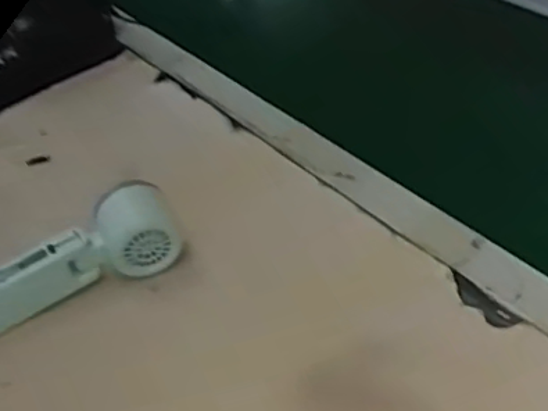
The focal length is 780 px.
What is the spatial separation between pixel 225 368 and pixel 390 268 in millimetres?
143

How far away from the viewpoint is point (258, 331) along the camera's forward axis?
539 mm

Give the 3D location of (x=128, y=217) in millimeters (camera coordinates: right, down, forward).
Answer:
(-114, 9, 612)

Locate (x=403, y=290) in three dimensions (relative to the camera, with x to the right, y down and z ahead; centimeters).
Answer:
(9.2, 6.1, 55.1)

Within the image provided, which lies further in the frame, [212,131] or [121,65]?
[121,65]

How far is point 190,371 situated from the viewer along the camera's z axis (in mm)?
530

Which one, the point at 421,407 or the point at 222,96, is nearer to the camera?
the point at 421,407

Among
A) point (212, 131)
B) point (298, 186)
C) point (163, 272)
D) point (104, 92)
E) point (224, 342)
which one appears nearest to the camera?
point (224, 342)

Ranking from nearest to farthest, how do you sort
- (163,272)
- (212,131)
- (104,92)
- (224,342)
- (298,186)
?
(224,342), (163,272), (298,186), (212,131), (104,92)

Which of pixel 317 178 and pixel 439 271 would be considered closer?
pixel 439 271

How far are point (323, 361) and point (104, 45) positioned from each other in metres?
0.556

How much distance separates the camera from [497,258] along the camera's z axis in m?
0.560

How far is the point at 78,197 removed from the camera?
0.766 metres

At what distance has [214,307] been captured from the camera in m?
0.569

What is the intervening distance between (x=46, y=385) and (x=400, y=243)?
0.277 metres

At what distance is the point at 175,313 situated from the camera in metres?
0.576

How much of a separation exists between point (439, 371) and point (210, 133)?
1.185 ft

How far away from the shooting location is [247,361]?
522 millimetres

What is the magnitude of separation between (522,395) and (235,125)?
385 millimetres

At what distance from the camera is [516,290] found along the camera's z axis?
0.535 m

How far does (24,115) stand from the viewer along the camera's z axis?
89.2 cm

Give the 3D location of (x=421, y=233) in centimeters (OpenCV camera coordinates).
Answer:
(11.3, 2.2, 59.2)

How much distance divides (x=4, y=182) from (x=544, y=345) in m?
0.533
